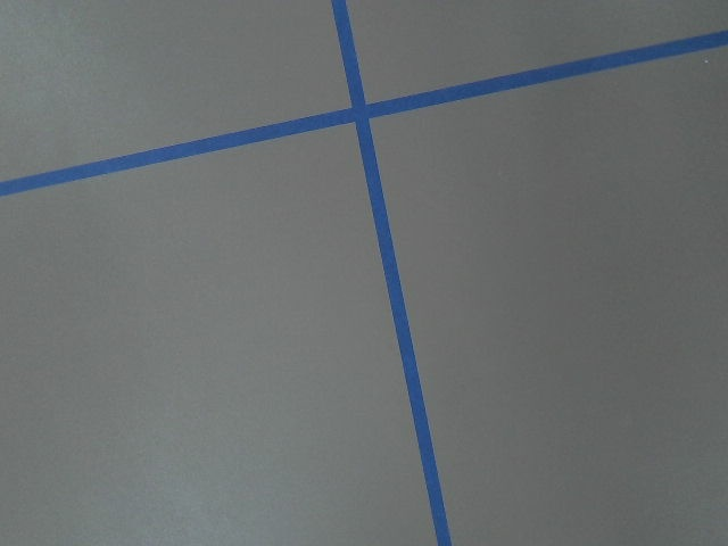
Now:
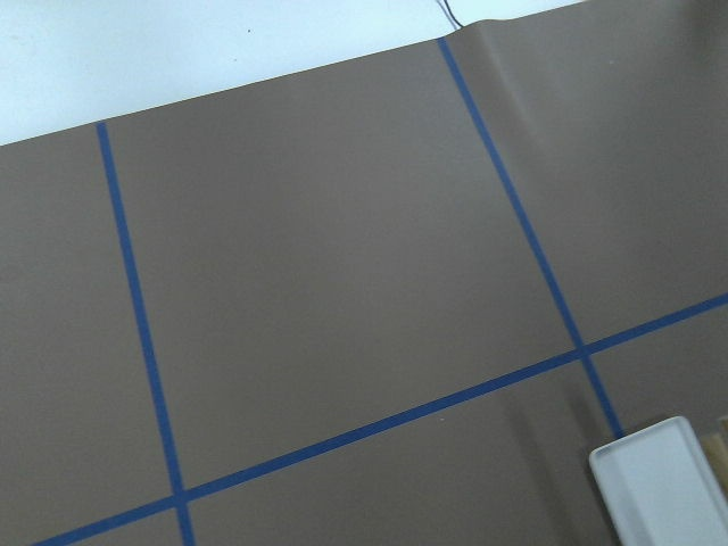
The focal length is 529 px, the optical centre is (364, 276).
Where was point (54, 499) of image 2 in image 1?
[214, 93]
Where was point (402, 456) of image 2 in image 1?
[644, 101]
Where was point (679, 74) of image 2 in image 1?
out of view
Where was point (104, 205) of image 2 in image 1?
out of view
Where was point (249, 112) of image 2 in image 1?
out of view
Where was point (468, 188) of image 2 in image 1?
out of view
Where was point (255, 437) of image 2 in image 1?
[458, 50]
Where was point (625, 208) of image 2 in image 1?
out of view
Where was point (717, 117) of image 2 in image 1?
out of view
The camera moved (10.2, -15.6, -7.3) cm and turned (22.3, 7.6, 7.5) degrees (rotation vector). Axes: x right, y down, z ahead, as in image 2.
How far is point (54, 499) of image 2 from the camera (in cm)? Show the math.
In image 1: (214, 93)
Lens distortion: small
Corrected for the turn = (214, 93) rotated by (-22.3, -7.6, -7.5) degrees = (134, 327)
Disparity in y = 327 - 499 = -172 px
Pixels from centre = 327 - 276 = 51 px
Depth = (focal length · move down - pixels from centre · move ahead) / disparity = (529 · (-15.6) - 51 · (-7.3)) / (-172) = (-8252.4 - (-372.3)) / (-172) = -7880.1 / (-172) = 45.8 cm
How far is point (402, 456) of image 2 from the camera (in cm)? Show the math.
In image 1: (644, 101)
Lens distortion: small
Corrected for the turn = (644, 101) rotated by (-22.3, -7.6, -7.5) degrees = (537, 290)
Disparity in y = 290 - 456 = -166 px
Pixels from centre = 290 - 276 = 14 px
Depth = (focal length · move down - pixels from centre · move ahead) / disparity = (529 · (-15.6) - 14 · (-7.3)) / (-166) = (-8252.4 - (-102.2)) / (-166) = -8150.2 / (-166) = 49.1 cm
